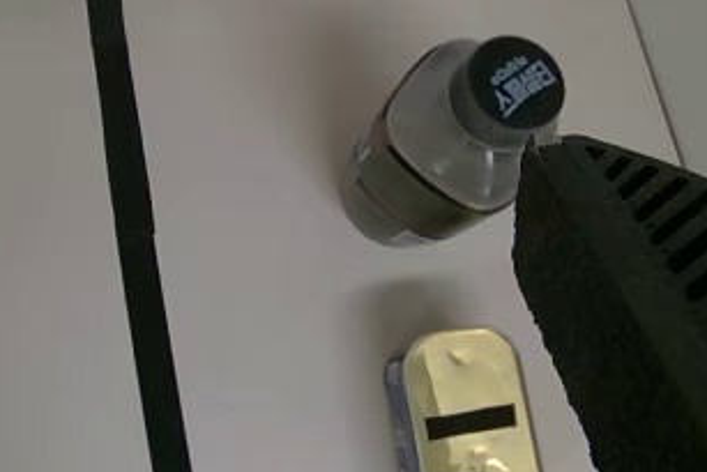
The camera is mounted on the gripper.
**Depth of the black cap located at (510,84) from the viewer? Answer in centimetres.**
33.2

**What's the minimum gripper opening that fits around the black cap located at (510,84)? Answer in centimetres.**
4.3

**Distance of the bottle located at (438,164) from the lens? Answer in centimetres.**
36.0

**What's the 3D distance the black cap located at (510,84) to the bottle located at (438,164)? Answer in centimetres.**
4.7

